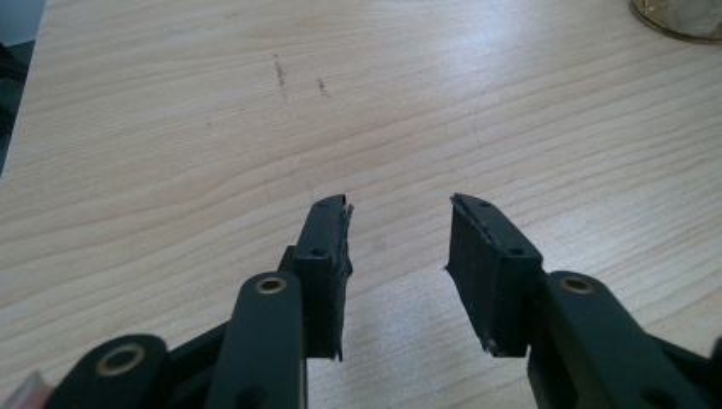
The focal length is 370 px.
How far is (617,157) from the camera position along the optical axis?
16.5 centimetres

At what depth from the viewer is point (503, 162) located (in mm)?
169

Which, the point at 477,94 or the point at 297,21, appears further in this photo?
the point at 297,21

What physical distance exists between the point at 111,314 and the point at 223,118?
0.351 ft

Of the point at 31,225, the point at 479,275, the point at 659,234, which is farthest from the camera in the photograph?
the point at 31,225

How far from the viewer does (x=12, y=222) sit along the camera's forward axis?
6.81 inches

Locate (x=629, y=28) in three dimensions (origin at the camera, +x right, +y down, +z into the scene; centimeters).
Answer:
(15.4, -10.2, 21.1)

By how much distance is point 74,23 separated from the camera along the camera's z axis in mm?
259

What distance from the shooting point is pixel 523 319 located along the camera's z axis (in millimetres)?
77

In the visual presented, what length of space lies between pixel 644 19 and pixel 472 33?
0.097m

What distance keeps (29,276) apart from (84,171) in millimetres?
56

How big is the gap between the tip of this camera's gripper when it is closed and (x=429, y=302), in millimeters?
41

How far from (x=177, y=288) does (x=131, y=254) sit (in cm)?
3.0

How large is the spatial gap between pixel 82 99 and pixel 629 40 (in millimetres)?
316

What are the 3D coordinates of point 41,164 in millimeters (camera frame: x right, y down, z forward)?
(-167, -21, 191)

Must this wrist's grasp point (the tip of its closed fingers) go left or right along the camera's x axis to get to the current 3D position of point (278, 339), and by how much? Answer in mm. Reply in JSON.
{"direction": "left", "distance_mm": 23}

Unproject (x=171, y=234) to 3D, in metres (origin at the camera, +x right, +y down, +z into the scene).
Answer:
(-0.084, 0.013, 0.163)

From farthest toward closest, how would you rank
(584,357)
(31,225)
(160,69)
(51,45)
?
(51,45) > (160,69) > (31,225) > (584,357)

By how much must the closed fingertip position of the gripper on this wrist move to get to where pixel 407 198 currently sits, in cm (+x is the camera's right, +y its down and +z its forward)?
(1.1, -1.0, 4.9)

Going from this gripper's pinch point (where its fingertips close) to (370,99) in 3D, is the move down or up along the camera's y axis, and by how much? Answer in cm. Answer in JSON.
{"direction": "up", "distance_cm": 6.3}

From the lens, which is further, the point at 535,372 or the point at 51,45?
the point at 51,45

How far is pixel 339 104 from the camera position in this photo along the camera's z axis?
0.645 feet

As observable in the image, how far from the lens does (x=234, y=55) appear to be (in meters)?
0.225

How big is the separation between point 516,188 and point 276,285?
12.4 centimetres

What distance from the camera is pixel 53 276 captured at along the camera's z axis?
0.512ft

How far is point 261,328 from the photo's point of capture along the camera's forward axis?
0.061m
